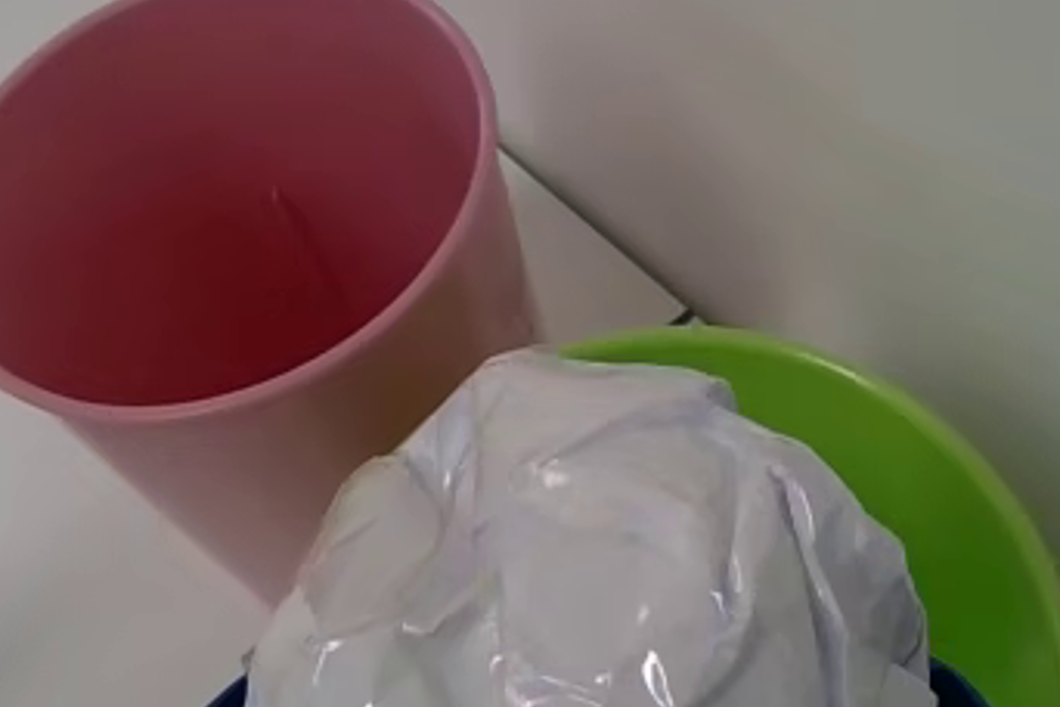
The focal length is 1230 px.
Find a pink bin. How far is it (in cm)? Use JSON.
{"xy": [237, 249], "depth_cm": 47.8}
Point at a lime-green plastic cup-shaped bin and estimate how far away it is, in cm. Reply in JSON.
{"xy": [987, 587], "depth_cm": 27.9}
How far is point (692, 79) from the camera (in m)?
0.443
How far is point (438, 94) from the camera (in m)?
0.391
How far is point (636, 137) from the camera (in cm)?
50.6
